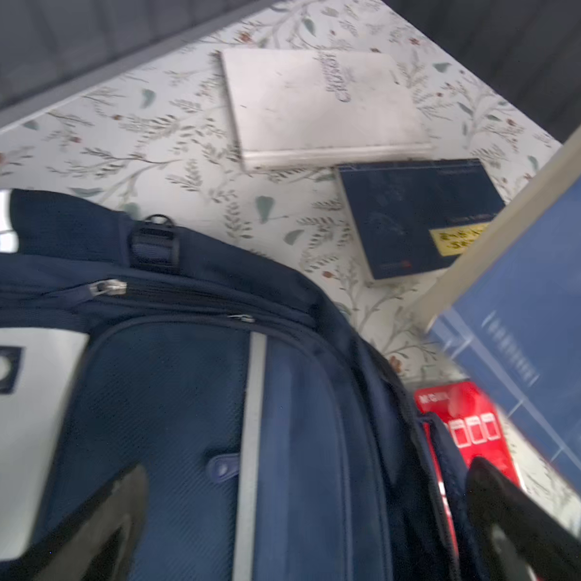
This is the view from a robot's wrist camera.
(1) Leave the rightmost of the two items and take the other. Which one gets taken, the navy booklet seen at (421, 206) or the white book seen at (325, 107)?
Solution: The white book.
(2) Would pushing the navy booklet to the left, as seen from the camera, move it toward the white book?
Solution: Yes.
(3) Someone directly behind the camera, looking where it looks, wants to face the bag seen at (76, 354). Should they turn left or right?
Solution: Left.
